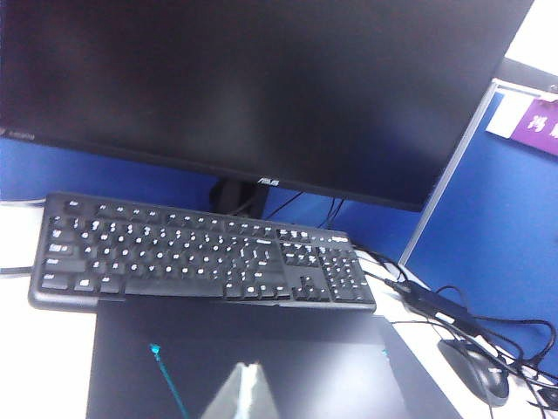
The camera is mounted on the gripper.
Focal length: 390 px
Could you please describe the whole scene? A black ASUS monitor stands on a white desk with a black keyboard in front of it and a flat dark panel or mat nearer the camera. A dark mouse and a tangle of black cables lie to the right. Blue partition panels surround the desk, and a purple and white sign is partly visible at the upper right.
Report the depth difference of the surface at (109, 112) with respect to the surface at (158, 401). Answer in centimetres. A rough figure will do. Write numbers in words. Ten centimetres
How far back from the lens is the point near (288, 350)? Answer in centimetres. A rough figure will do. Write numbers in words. Forty-one centimetres
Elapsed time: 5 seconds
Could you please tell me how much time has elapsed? 5 seconds
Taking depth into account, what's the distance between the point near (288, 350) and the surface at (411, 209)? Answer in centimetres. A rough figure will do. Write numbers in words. Thirty-seven centimetres
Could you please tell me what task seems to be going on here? Unclear; no task is evident.
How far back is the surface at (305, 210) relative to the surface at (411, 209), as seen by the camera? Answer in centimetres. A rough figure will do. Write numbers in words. Ten centimetres
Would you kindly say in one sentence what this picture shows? The picture shows a desk workstation with a monitor, a keyboard, a mouse and cables against blue partitions.
